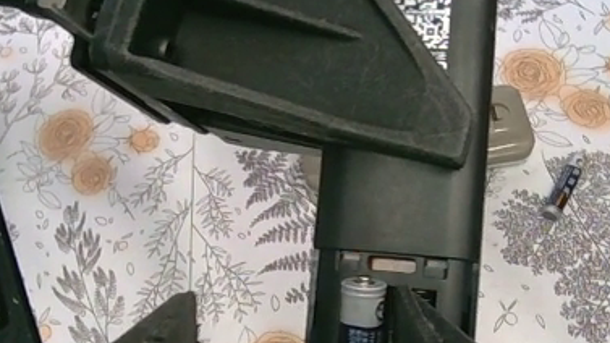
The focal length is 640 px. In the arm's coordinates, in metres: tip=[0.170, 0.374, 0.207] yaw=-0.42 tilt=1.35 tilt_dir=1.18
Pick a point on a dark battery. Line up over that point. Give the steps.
Dark battery: at (363, 295)
Where the gripper would land: (296, 309)
Gap right in the picture ≈ 0.016 m
Gap up in the picture ≈ 0.001 m
Picture right, in the arm's axes = (cos(yaw), sin(yaw)) = (cos(-0.42), sin(-0.42)) = (0.913, -0.408)
Picture up, in the arm's axes = (-sin(yaw), cos(yaw)) = (0.408, 0.913)
Move = gap right · picture right + gap up · picture up = 0.016 · (0.913, -0.408) + 0.001 · (0.408, 0.913) = (0.015, -0.006) m
Target = tip + move = (0.170, 0.374) + (0.015, -0.006) = (0.185, 0.368) m
Length of the move = √(0.015² + (-0.006)²) = 0.016 m
Lined up before the move (within 0.02 m)? 0.016 < 0.02, so yes
